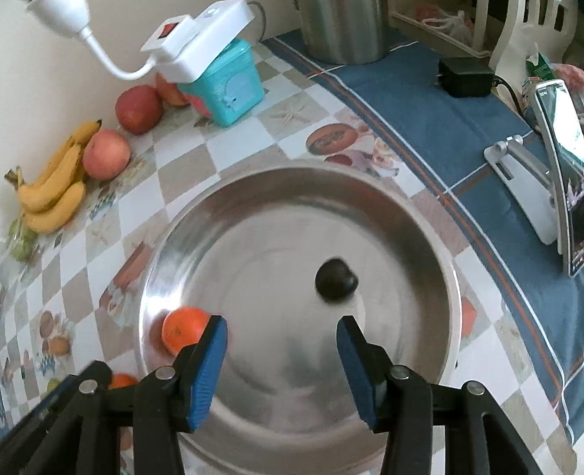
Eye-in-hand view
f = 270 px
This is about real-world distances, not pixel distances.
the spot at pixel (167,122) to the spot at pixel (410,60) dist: 35 cm
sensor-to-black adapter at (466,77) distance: 21 cm
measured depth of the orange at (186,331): 17 cm
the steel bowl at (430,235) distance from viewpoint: 15 cm
